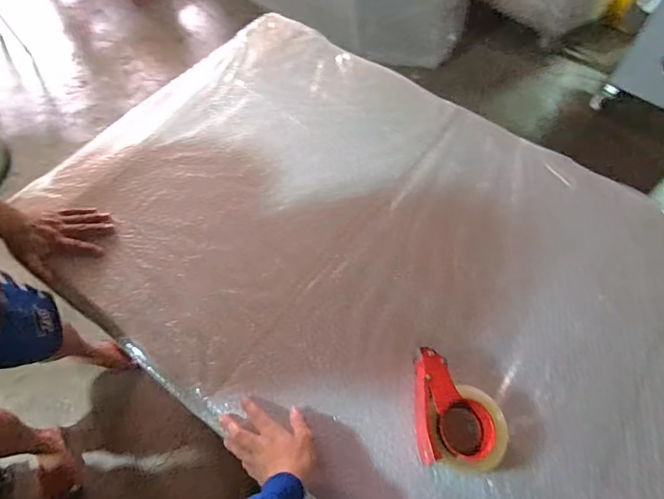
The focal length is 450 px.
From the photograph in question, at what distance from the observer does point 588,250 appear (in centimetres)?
78.1

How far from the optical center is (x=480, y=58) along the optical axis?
7.588 ft

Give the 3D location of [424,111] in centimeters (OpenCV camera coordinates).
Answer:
(20.7, -30.6, 99.0)

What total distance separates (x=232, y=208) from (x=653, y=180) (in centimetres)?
199.2

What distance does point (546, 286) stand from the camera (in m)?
0.757

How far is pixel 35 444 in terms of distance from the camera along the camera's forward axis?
1275 millimetres

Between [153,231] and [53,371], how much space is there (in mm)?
992

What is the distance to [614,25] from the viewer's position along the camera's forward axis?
2018 mm

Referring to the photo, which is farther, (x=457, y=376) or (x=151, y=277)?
(x=151, y=277)

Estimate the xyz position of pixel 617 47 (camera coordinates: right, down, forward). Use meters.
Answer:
(1.328, -0.935, 2.050)

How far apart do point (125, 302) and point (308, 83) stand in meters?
0.608

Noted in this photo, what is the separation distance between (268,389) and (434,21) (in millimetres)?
1958

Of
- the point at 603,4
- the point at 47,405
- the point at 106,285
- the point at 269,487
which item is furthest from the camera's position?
the point at 603,4

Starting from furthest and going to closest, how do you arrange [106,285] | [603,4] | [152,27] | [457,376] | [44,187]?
[152,27], [603,4], [44,187], [106,285], [457,376]

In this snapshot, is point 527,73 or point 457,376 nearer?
point 457,376

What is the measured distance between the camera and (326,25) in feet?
7.227

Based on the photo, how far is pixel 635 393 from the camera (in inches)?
26.05

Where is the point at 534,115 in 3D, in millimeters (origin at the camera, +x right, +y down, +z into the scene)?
(1036, -683, 2260)

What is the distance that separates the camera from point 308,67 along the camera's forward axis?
104.1cm

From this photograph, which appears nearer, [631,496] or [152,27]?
[631,496]

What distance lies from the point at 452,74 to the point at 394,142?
64.27 inches

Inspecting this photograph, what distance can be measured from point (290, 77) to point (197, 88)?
0.207 metres

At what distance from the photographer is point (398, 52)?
2.230 metres
